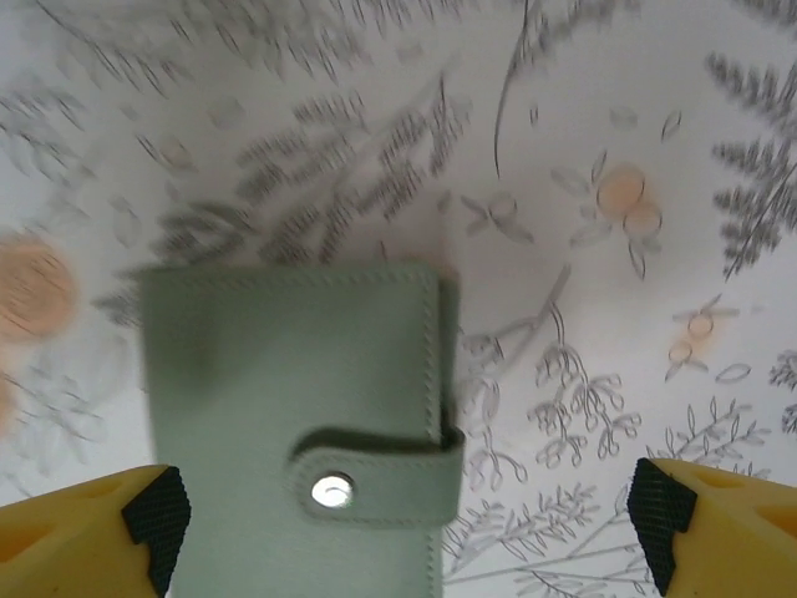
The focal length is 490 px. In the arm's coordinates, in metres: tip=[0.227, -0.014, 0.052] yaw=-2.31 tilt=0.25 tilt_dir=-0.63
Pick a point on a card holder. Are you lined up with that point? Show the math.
Card holder: at (293, 399)
Spot straight below the gripper: (409, 417)
Gap right in the image ≈ -0.029 m
Gap up in the image ≈ 0.006 m
Image right, in the arm's axes = (cos(yaw), sin(yaw)) = (cos(-2.31), sin(-2.31)) = (-0.674, -0.739)
Image up, in the arm's axes = (-sin(yaw), cos(yaw)) = (0.739, -0.674)
Move = gap right * image right + gap up * image up = -0.029 * (-0.674, -0.739) + 0.006 * (0.739, -0.674) = (0.024, 0.017) m
Target = tip + move = (0.227, -0.014) + (0.024, 0.017) = (0.251, 0.003) m
Distance to move = sqrt(0.024^2 + 0.017^2) = 0.029 m
Lined up (within 0.02 m)? 0.029 >= 0.02, so no
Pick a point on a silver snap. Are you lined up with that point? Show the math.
Silver snap: at (331, 491)
Spot straight below the gripper: (409, 417)
Gap right in the image ≈ -0.020 m
Gap up in the image ≈ -0.018 m
Image right, in the arm's axes = (cos(yaw), sin(yaw)) = (cos(-2.31), sin(-2.31)) = (-0.674, -0.739)
Image up, in the arm's axes = (-sin(yaw), cos(yaw)) = (0.739, -0.674)
Move = gap right * image right + gap up * image up = -0.020 * (-0.674, -0.739) + (-0.018) * (0.739, -0.674) = (0.000, 0.027) m
Target = tip + move = (0.227, -0.014) + (0.000, 0.027) = (0.227, 0.013) m
Distance to move = sqrt(0.000^2 + 0.027^2) = 0.027 m
Lined up (within 0.02 m)? 0.027 >= 0.02, so no
